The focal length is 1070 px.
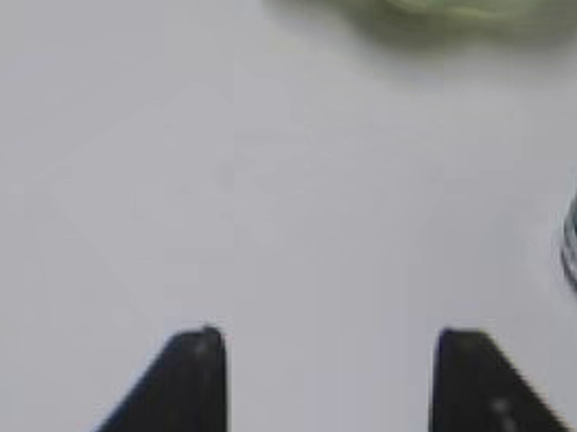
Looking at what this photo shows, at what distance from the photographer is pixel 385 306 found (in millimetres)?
423

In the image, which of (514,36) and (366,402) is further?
(514,36)

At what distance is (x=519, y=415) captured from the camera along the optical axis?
0.320ft

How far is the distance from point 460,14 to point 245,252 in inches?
7.05

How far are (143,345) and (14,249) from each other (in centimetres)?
7.0

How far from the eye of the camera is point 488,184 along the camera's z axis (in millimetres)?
462

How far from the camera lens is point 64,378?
0.401 m

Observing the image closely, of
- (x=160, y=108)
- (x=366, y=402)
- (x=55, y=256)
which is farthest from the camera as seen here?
(x=160, y=108)

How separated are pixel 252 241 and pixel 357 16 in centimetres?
14.7

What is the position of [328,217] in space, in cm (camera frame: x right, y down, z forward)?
(1.7, 0.0, 44.9)

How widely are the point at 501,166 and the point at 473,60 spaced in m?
0.067

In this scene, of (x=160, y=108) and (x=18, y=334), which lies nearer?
(x=18, y=334)

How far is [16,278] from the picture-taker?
427 mm

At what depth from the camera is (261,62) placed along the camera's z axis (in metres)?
0.505

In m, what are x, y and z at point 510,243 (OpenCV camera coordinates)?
(0.091, 0.011, 0.443)

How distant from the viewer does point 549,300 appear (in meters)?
0.426

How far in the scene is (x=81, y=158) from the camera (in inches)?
18.34

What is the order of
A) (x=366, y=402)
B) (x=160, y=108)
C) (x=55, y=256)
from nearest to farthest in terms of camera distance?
(x=366, y=402), (x=55, y=256), (x=160, y=108)

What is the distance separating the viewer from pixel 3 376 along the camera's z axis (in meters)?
0.401

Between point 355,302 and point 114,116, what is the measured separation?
0.465ft

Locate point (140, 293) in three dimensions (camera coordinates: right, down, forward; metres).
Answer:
(-0.057, 0.030, 0.424)

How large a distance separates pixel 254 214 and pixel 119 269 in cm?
6.0

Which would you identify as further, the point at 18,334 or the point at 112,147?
the point at 112,147
